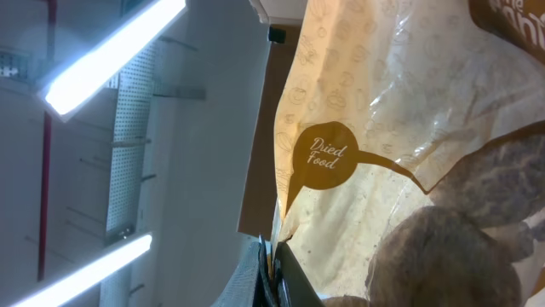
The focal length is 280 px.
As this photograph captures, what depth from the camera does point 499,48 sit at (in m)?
0.13

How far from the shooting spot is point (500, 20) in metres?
0.13

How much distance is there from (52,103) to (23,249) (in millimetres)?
1558

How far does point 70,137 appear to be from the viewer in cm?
274.5

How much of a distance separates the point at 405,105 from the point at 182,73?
336.2 centimetres

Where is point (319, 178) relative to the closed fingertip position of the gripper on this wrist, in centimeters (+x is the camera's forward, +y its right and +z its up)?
(1.1, 1.9, 2.5)

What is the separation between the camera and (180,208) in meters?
3.22

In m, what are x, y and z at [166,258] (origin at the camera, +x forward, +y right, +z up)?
(3.299, -1.241, -1.273)

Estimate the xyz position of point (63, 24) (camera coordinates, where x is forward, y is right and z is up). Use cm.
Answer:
(229.1, -173.0, 107.3)

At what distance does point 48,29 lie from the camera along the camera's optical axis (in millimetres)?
2214

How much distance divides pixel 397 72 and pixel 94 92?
2552 mm

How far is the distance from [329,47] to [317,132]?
33mm

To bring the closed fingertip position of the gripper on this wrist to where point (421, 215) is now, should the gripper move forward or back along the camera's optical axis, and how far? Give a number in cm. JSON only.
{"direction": "forward", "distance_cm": 2.6}

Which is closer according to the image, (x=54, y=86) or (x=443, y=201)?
(x=443, y=201)

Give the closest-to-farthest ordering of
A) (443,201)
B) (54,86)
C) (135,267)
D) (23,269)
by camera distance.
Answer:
(443,201)
(54,86)
(23,269)
(135,267)

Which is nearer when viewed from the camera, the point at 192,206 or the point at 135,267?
the point at 192,206

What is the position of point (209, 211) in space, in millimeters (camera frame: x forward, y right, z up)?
(3122, -688, -660)

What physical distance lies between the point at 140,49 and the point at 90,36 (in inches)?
18.98

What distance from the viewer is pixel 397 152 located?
0.12m

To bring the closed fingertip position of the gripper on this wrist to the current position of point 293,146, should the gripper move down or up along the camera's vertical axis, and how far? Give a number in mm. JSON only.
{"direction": "up", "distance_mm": 37}

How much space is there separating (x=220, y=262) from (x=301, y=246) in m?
3.27

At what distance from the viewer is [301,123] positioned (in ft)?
0.34

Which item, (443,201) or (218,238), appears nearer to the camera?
(443,201)

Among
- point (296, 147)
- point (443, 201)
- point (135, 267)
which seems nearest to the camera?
point (296, 147)

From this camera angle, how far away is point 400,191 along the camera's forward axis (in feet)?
0.38

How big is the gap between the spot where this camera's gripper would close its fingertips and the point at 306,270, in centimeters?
1.9

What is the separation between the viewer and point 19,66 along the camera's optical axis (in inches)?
86.13
